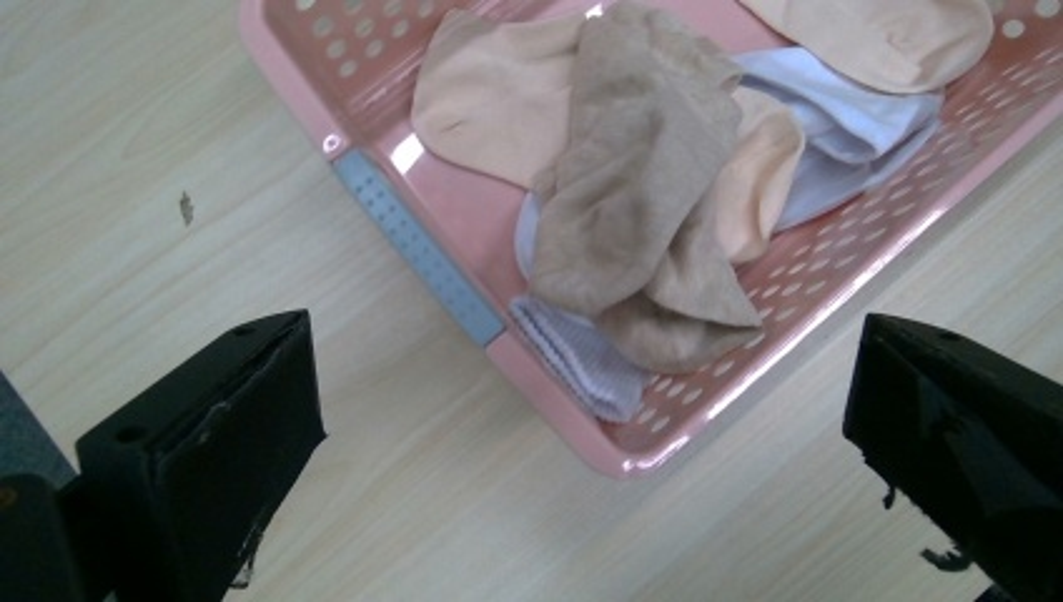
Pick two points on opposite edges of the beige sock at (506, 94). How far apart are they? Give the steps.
Real size ≈ 7.2 cm
Endpoints: (416, 81), (567, 103)
Size in the image = √((567 - 416)² + (103 - 81)²) = 153 px
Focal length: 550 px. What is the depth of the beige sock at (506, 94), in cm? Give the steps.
Distance from the camera = focal length · real size / size in the image = 550 · 7.2 / 153 = 25.9 cm
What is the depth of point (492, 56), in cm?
25.8
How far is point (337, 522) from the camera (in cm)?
25.3
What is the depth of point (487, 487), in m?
0.26
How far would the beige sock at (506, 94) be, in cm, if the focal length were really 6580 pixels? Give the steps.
Distance from the camera = focal length · real size / size in the image = 6580 · 7.2 / 153 = 309.6 cm
